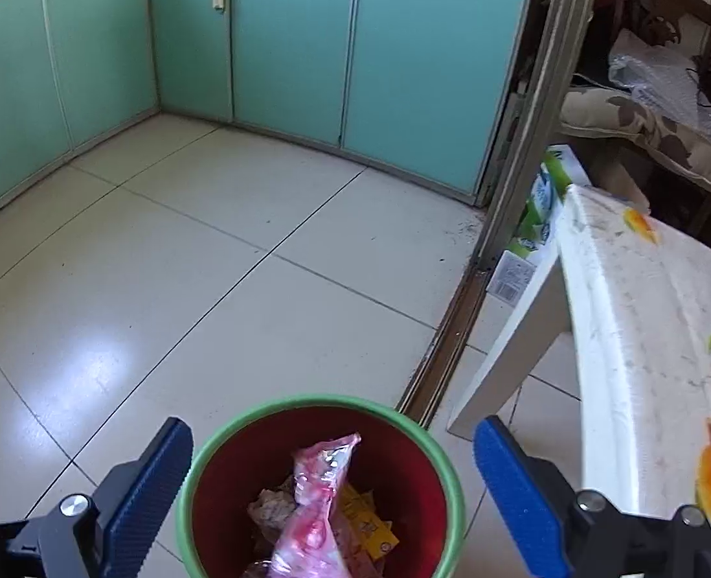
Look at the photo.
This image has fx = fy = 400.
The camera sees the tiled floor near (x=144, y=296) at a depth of 753 mm.
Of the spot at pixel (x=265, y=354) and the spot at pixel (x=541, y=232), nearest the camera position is the spot at pixel (x=265, y=354).
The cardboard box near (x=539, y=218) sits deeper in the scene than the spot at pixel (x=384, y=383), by 150 mm.
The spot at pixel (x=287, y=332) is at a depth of 733 mm.
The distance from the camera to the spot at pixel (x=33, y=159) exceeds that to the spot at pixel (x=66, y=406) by 409 mm.
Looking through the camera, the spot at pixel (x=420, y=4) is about 777 mm away.
